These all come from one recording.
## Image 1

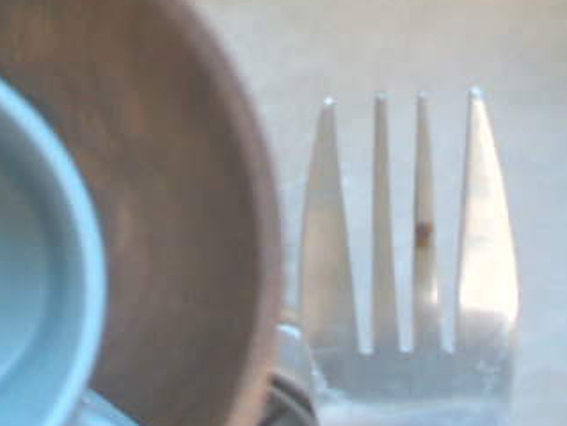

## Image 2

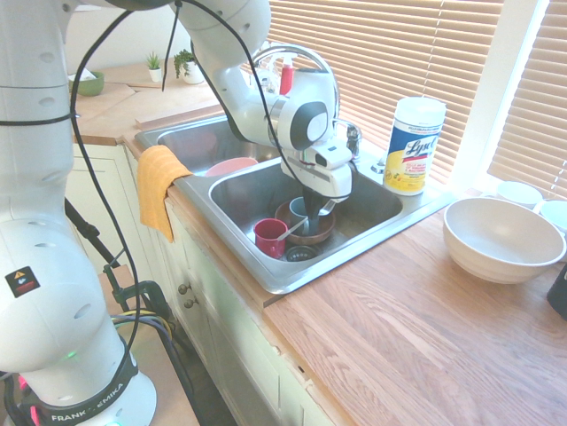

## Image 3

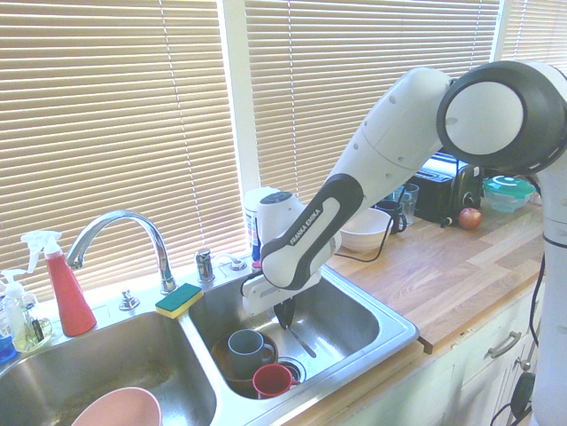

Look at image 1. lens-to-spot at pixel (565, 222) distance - 30.6 cm
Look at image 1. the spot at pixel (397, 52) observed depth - 30.7 cm
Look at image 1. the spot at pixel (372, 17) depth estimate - 30.7 cm
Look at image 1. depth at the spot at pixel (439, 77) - 30.7 cm
